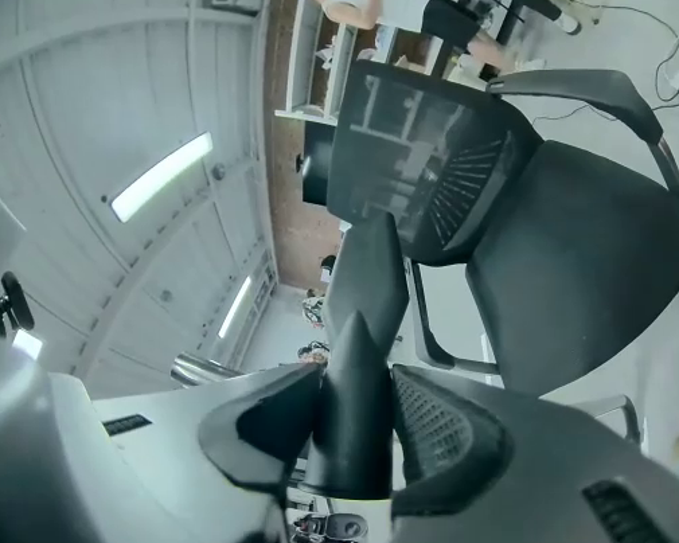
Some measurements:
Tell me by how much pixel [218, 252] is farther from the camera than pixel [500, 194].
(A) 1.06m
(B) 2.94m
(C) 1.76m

(B)

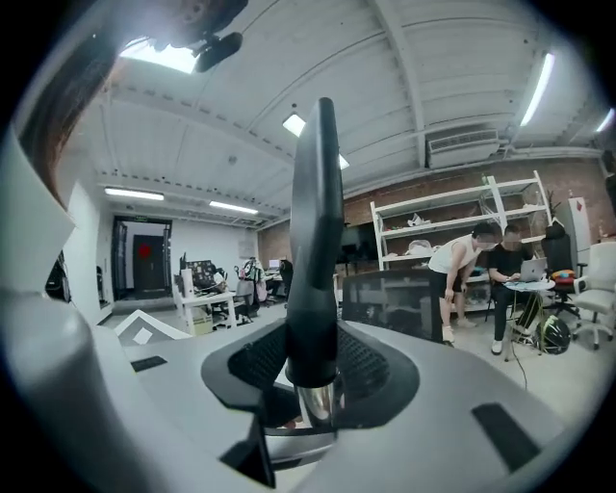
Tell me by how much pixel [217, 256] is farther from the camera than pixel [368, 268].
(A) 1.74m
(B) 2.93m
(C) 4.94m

(A)

